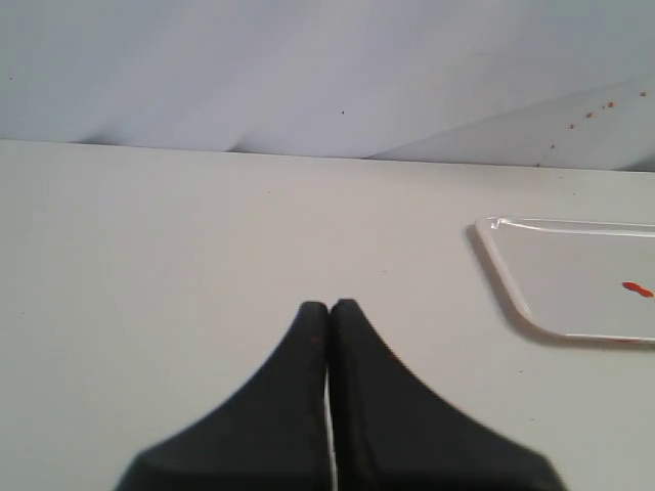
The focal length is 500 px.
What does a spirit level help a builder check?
Whether a surface is level
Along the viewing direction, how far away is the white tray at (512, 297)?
439 mm.
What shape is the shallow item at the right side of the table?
Rectangular with rounded corners
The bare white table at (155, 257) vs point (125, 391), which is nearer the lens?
Point (125, 391).
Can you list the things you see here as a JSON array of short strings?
["white table", "white tray", "small red-orange mark in the tray", "pale wall with small reddish spots", "black gripper"]
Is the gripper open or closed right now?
The gripper looks closed, with its two black fingertips together.
